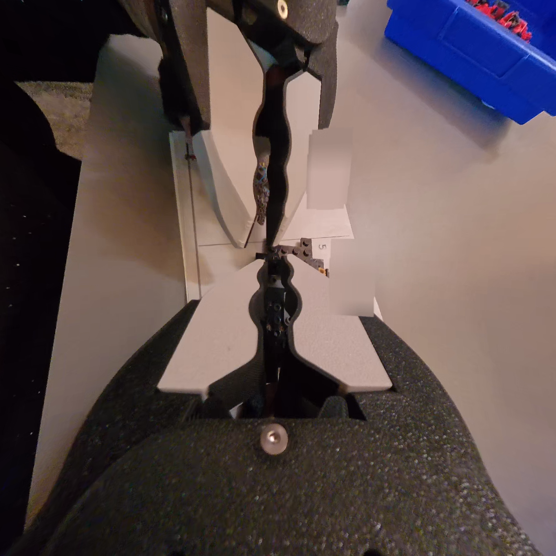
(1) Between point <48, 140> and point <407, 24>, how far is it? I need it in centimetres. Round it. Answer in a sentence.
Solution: The actual distance between point <407, 24> and point <48, 140> is close to 35 centimetres.
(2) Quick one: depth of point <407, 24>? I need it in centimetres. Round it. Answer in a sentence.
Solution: Seen from the camera, point <407, 24> lies at a depth of 24 centimetres.
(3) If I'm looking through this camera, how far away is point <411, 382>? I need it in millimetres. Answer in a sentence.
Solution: From the viewpoint of this photo, point <411, 382> is 65 millimetres away.
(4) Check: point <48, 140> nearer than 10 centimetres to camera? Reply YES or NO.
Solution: NO
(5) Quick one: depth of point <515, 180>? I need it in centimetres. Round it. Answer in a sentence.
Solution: The range from the camera to point <515, 180> is 25 centimetres.
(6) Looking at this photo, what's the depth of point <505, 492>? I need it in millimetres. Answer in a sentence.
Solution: In this image, the depth of point <505, 492> is roughly 159 millimetres.
